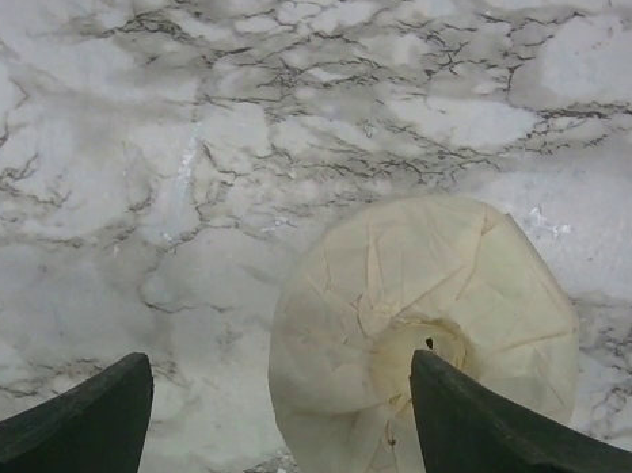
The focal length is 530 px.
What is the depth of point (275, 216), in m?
0.301
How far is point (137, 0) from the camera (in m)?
0.306
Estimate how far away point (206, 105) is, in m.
0.303
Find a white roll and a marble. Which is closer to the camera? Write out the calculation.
White roll: at (437, 273), depth ≈ 17.4 cm
Marble: at (109, 148), depth ≈ 31.5 cm
Compare the depths: 17.4 < 31.5
Closer to the camera: white roll
